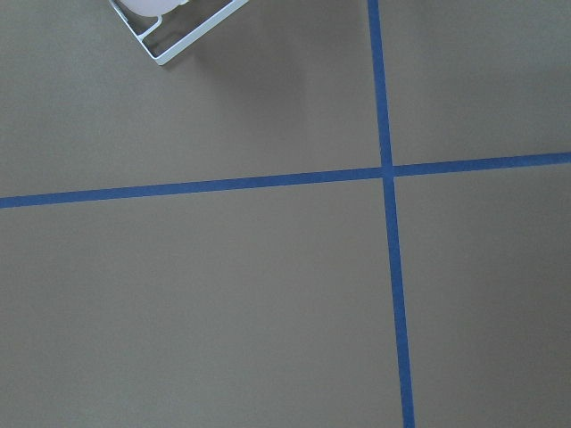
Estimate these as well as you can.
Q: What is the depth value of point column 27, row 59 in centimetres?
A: 39.8
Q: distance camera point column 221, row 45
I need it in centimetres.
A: 38.6
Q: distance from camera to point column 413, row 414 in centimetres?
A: 36.0
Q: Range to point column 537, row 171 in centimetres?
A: 36.3
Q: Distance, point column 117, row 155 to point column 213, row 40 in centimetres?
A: 14.0
